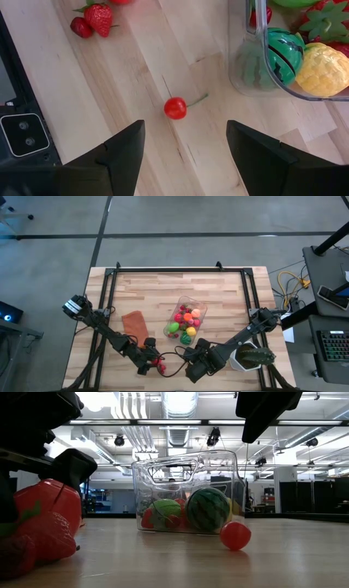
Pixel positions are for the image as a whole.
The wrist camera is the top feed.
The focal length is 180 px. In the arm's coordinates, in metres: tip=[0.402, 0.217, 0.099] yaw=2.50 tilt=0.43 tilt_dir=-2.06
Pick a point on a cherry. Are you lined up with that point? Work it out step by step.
Cherry: at (176, 107)
Spot straight below the gripper: (189, 118)
Gap right in the picture: about -0.015 m
Gap up in the picture: about 0.012 m
Picture right, in the arm's axes = (cos(yaw), sin(yaw)) = (cos(2.50), sin(2.50)) = (-0.801, 0.598)
Picture up, in the arm's axes = (-sin(yaw), cos(yaw)) = (-0.598, -0.801)
Move = gap right * picture right + gap up * picture up = -0.015 * (-0.801, 0.598) + 0.012 * (-0.598, -0.801) = (0.005, -0.019) m
Goal = tip + move = (0.402, 0.217) + (0.005, -0.019) = (0.407, 0.198) m
Length of the move = sqrt(0.005^2 + (-0.019)^2) = 0.01965 m
Lined up (within 0.02 m)? 0.01965 < 0.02, so yes
